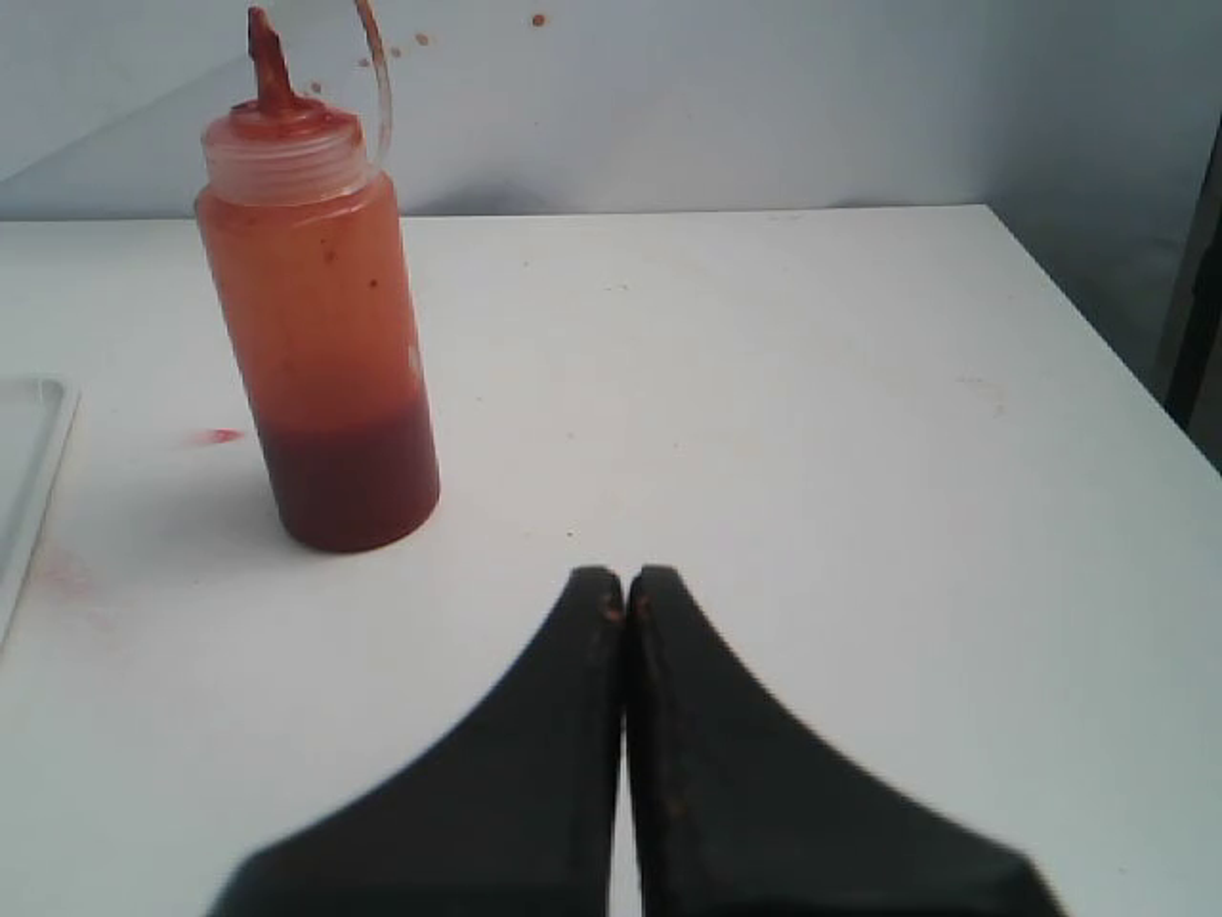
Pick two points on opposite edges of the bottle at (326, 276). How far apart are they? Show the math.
True span ≈ 6.7 cm
Endpoints: (217, 290), (406, 266)
Apparent span = √((406 − 217)² + (290 − 266)²) = 191 px
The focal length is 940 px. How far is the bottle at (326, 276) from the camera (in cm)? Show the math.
Distance = focal length × true span / apparent span = 940 × 6.7 / 191 = 33.0 cm
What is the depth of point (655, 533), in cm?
40.4
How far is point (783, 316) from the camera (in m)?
0.571
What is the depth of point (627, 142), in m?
0.689
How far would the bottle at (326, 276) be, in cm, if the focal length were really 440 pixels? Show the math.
Distance = focal length × true span / apparent span = 440 × 6.7 / 191 = 15.4 cm
